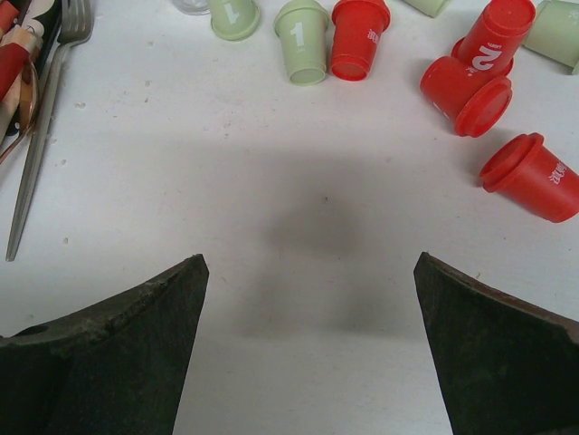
Q: Depth reading at the spot at pixel x=189, y=111? Measure in centimeters. A rough figure will do. Just the number.
A: 24
Q: Depth reading at the spot at pixel x=310, y=172? Measure in centimeters. A rough figure will do. Just the number.
A: 22
Q: Depth reading at the fork at pixel x=45, y=119? Measure in centimeters. A rough figure will do. Just the number.
A: 25
Q: Depth reading at the spot at pixel x=485, y=47? Measure in centimeters. A rough figure will do. Just the number.
A: 19
Q: Depth reading at the spot at pixel x=121, y=59? Measure in centimeters. A rough figure will do. Just the number.
A: 26
